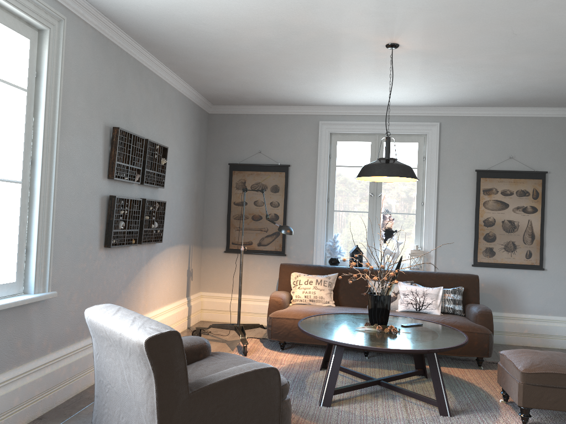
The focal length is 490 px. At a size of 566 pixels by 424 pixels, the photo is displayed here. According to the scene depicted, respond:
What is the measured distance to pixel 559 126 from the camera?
18.6 ft

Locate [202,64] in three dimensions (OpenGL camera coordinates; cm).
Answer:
(-76, 136, -460)

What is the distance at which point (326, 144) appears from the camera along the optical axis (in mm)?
6062

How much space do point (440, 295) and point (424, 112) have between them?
223 centimetres

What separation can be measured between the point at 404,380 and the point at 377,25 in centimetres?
284

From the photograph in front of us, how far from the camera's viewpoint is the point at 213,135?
631 cm

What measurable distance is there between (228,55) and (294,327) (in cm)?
260

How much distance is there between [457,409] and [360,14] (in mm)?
2860

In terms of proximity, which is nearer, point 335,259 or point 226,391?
point 226,391

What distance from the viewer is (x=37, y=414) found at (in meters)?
3.06

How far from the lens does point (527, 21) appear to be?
3.35m

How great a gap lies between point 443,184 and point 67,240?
4.23 metres

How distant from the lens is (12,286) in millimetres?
2908

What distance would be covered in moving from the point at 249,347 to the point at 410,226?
8.10 ft

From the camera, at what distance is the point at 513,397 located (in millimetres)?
3317

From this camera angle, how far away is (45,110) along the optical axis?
10.0 feet

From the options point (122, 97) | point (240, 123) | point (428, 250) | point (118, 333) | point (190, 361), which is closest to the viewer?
point (118, 333)

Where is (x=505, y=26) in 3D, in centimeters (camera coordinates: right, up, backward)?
(157, 129, -346)

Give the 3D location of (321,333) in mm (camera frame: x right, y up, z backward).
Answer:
(286, -915, -3602)

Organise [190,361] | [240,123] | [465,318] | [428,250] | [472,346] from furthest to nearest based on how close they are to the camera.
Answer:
[240,123] > [428,250] > [465,318] > [472,346] > [190,361]

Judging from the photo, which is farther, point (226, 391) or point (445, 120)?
point (445, 120)

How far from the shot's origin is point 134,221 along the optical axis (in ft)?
13.8
